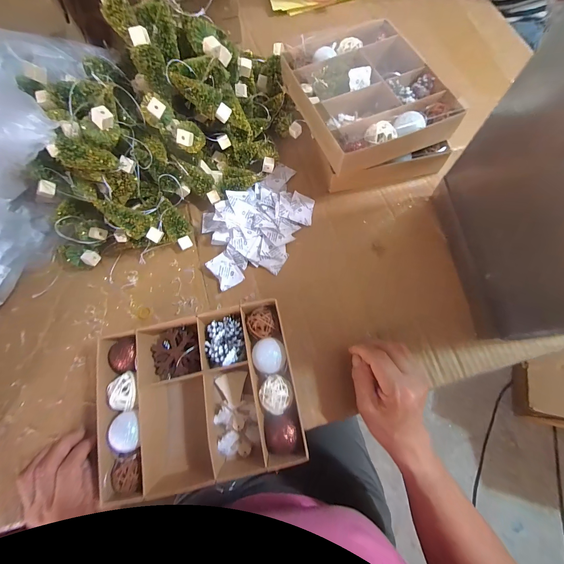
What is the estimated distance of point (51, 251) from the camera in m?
0.411

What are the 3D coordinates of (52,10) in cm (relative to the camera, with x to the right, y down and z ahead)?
(-35.6, -42.3, 41.0)

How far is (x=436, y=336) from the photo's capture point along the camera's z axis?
0.313 metres

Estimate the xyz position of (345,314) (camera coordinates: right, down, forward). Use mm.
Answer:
(78, 40, 328)

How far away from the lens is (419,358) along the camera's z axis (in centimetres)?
30.9

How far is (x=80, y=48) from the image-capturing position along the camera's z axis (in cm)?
43.7

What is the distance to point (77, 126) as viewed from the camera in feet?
0.992

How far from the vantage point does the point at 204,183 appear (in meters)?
0.371

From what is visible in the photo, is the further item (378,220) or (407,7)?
(407,7)

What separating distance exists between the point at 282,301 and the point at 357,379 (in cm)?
12.7

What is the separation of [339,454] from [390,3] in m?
0.850

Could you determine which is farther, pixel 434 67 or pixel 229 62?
pixel 434 67

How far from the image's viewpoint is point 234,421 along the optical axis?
295 mm

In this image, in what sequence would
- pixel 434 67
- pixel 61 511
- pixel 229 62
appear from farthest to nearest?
pixel 434 67
pixel 229 62
pixel 61 511

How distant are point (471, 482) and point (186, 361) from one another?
1.029m

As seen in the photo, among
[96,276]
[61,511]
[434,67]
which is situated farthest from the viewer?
[434,67]

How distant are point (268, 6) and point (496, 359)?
29.11 inches

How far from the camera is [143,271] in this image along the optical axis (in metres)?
0.371

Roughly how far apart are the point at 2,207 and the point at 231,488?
0.504m

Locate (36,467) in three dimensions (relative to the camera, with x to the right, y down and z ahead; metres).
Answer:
(-0.254, 0.192, 0.273)

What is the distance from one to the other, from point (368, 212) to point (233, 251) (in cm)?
19.6

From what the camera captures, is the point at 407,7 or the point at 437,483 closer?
the point at 437,483

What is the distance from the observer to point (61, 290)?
1.241ft
